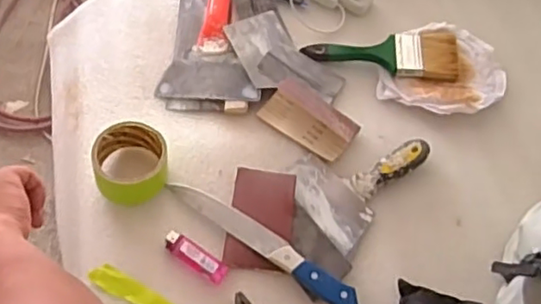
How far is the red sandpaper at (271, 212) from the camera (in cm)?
72.8
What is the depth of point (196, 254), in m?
0.681
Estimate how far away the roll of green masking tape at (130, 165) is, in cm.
73.6
